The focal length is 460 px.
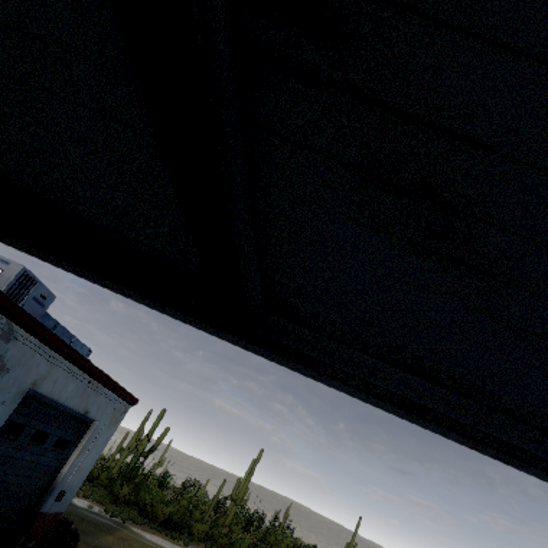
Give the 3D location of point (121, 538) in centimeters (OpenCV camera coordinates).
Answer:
(-651, 1171, 2076)

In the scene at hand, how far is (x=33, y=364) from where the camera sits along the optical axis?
31.5 ft

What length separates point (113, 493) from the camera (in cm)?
3369

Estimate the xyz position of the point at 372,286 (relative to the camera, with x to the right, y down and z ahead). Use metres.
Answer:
(0.57, 0.08, 2.56)

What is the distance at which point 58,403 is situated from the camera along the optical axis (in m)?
11.1

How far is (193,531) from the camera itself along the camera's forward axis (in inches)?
1294

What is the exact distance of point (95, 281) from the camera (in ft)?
13.0

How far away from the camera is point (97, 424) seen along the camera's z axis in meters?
13.0

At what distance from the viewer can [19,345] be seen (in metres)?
9.04

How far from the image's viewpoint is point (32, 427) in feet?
35.0

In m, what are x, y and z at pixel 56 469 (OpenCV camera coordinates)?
(-5.32, 4.98, 12.29)

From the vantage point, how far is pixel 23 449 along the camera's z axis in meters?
10.7

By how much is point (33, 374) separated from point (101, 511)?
21.8 m
